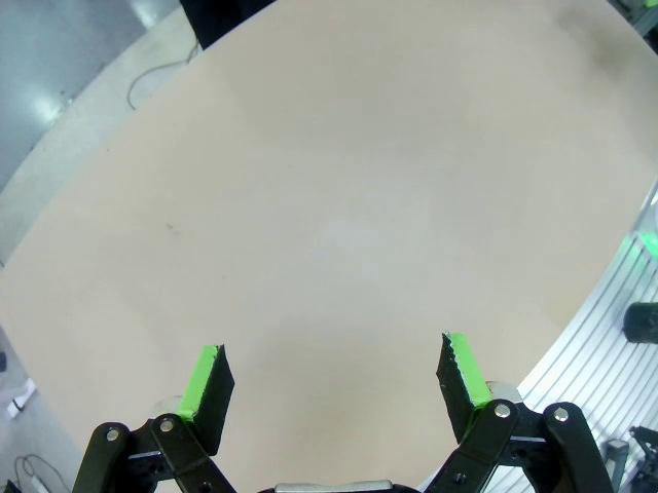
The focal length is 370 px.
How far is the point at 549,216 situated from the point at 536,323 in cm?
14.0

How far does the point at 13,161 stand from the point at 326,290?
196.7cm

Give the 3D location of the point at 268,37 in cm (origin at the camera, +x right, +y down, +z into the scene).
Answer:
(-8.4, -30.1, 45.9)

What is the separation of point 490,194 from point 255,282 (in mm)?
304

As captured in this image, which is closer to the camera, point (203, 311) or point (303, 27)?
point (203, 311)

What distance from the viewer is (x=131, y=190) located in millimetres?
429

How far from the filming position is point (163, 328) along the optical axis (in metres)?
0.407

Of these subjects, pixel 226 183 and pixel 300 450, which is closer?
pixel 300 450

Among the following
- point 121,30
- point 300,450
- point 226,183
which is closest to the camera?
point 300,450

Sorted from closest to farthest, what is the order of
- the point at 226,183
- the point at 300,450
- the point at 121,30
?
the point at 300,450 < the point at 226,183 < the point at 121,30

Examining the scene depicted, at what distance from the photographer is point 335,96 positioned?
1.463 feet

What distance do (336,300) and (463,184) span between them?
208 millimetres

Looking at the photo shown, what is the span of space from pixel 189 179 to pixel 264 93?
14.5 centimetres

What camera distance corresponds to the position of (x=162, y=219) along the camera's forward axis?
1.392 feet

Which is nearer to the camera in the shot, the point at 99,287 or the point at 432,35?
the point at 99,287

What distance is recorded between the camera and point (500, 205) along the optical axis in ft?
1.408

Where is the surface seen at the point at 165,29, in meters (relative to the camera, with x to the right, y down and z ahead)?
(-0.804, -1.096, 1.479)

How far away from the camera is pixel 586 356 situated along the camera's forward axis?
539 millimetres

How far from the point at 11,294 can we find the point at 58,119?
4.954ft

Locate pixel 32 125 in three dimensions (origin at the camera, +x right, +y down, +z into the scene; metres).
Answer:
(-1.525, -0.650, 1.402)

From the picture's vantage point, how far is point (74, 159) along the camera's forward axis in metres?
1.385

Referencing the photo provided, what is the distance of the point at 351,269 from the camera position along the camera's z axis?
41.8cm

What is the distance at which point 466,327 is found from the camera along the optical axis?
410mm
